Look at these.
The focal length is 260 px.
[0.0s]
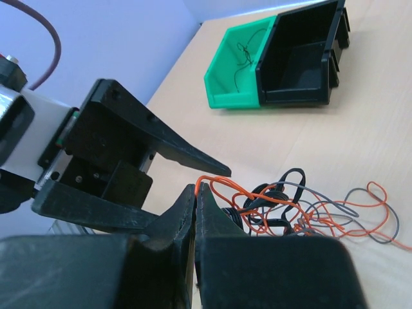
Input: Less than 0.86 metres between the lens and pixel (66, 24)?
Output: Yes.
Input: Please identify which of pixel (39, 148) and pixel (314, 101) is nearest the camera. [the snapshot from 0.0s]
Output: Looks like pixel (39, 148).
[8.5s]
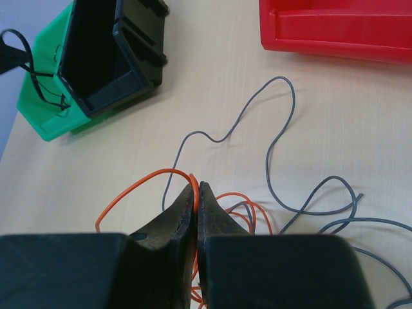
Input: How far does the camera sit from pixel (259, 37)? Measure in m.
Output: Roughly 0.253 metres.
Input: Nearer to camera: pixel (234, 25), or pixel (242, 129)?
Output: Pixel (242, 129) is nearer.
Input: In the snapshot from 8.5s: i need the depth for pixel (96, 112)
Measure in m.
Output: The camera is 0.340 metres from pixel (96, 112).
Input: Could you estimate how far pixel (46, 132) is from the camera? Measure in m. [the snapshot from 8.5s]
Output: Pixel (46, 132) sits about 0.403 metres away.
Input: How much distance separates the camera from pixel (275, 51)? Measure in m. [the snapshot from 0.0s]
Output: It's roughly 0.475 metres from the lens.
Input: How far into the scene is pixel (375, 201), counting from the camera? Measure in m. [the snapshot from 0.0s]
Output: Estimated at 0.312 metres.
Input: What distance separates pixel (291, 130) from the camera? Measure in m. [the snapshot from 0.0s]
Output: It's roughly 0.434 metres from the lens.
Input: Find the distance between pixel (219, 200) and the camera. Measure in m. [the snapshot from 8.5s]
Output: Maybe 0.225 metres.
